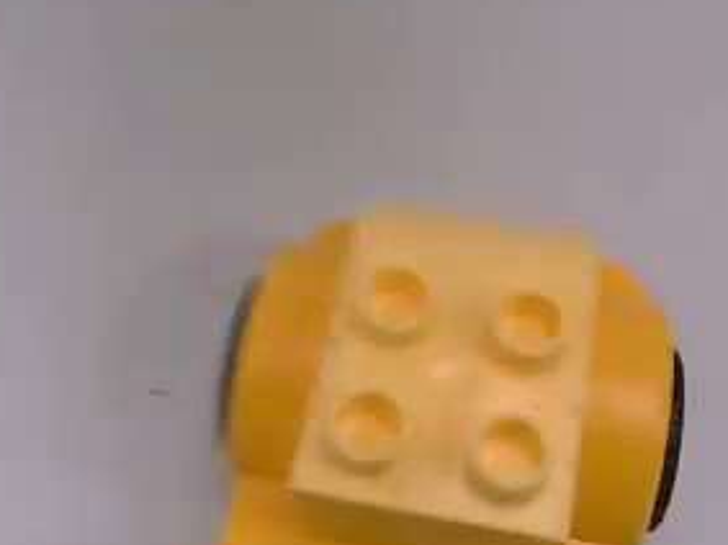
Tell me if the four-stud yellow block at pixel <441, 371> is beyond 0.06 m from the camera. yes
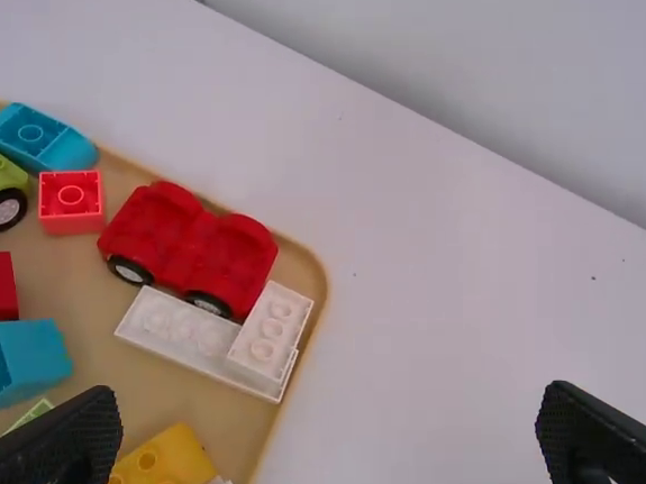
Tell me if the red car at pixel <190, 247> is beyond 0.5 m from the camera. no
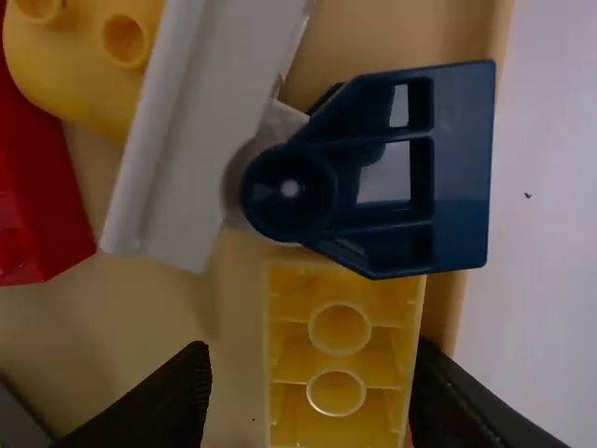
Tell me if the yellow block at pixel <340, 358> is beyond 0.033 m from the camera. yes
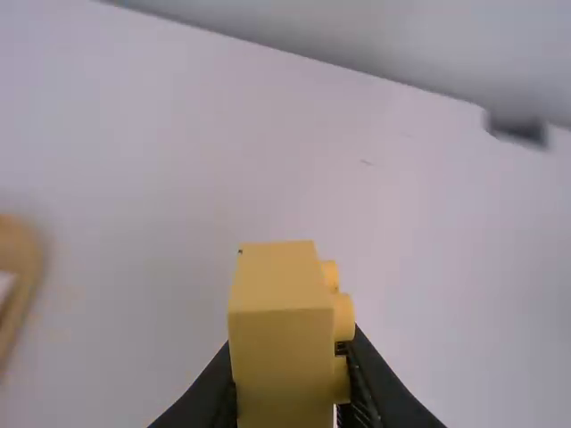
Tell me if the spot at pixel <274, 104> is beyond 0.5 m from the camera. no
